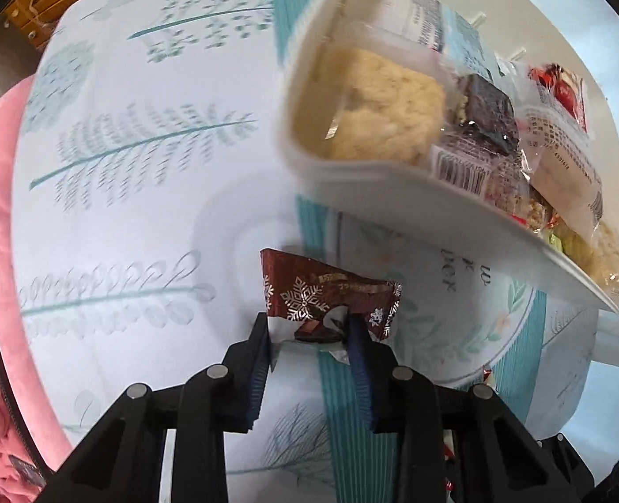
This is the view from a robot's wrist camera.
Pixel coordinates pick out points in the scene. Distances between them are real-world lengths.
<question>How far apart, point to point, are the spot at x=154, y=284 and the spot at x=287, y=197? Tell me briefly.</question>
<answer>They're about 72 millimeters apart.</answer>
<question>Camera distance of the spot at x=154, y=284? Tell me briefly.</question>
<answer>It's 108 millimeters away.</answer>
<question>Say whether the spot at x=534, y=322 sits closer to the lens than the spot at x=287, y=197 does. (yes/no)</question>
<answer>No</answer>
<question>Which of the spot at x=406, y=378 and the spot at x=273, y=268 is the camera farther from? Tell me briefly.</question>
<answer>the spot at x=273, y=268</answer>
